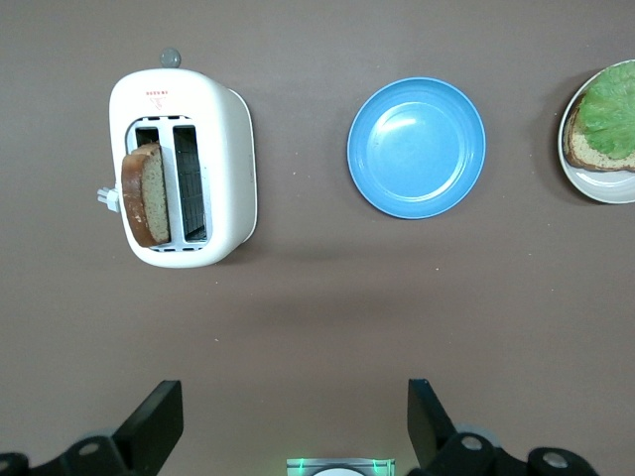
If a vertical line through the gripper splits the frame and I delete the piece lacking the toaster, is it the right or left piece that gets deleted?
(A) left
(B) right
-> (B) right
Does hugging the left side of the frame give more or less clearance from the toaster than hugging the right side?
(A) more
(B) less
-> (B) less
